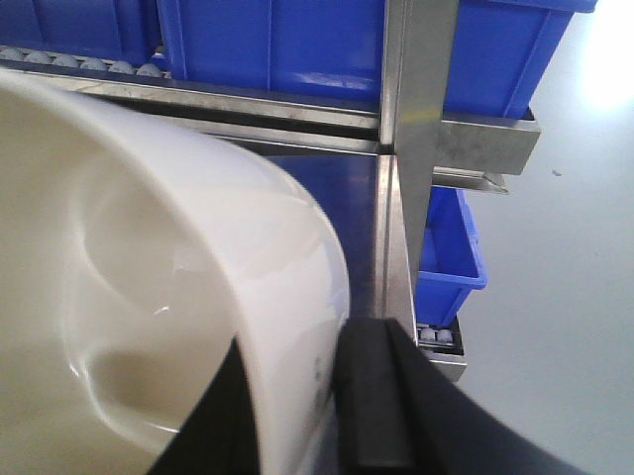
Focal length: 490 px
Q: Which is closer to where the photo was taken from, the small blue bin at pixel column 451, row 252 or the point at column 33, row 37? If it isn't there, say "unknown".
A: The point at column 33, row 37
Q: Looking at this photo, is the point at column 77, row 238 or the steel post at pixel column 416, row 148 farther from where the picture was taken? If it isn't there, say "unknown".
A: The steel post at pixel column 416, row 148
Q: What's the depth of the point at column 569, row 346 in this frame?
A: About 118.8 centimeters
